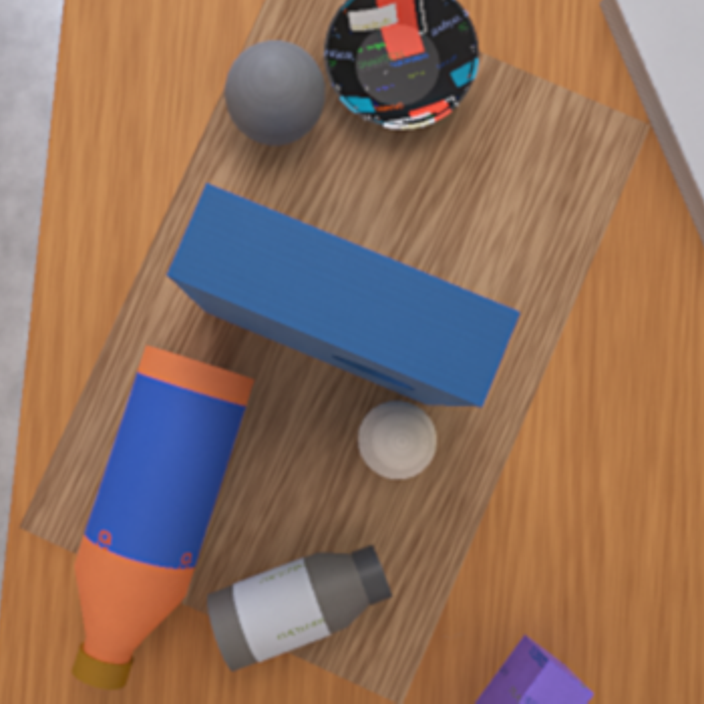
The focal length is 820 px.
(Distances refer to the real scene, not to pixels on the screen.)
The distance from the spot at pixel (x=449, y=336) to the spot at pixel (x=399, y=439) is 4.3 inches.
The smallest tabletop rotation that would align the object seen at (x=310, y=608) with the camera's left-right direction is 21°.
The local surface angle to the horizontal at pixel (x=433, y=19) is 43°.
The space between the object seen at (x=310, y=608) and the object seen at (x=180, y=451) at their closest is 0.5 inches.
